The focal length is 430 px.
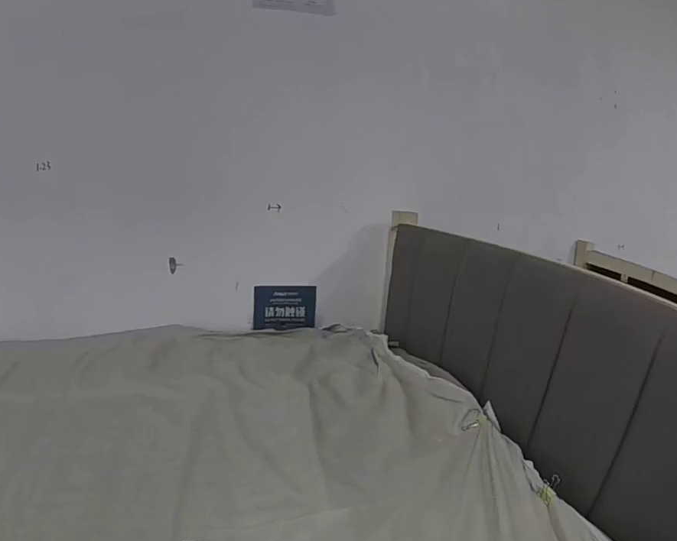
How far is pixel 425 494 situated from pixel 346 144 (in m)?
0.946

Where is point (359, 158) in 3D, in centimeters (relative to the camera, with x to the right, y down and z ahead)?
(7.2, -31.6, 124.1)

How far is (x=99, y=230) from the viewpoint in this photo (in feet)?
3.361

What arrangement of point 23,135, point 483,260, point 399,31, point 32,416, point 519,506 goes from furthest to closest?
point 399,31, point 23,135, point 483,260, point 32,416, point 519,506

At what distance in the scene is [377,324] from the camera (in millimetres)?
1345

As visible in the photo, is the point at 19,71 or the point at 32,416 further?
the point at 19,71

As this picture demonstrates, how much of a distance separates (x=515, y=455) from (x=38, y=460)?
71.0cm

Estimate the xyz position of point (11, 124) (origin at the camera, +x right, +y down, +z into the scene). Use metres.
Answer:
(-0.808, -0.440, 0.892)

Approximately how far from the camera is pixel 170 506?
438mm

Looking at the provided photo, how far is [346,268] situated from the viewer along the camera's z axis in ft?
4.207

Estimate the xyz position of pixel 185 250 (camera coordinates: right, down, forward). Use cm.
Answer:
(-40.1, -6.1, 111.5)

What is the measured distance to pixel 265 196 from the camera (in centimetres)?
116.9

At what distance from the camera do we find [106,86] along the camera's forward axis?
0.974m

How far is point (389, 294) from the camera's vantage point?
1.188 meters

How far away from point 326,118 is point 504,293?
0.698 metres

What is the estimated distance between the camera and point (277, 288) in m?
1.220

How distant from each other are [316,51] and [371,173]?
1.218 ft

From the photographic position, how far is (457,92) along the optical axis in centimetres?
131.4

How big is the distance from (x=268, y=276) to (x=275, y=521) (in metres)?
0.816

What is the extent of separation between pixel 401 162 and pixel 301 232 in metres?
0.372

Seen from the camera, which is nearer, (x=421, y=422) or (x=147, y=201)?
(x=421, y=422)

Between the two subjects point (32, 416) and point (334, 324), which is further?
point (334, 324)

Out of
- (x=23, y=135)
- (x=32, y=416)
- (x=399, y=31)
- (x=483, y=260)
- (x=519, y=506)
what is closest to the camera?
(x=519, y=506)
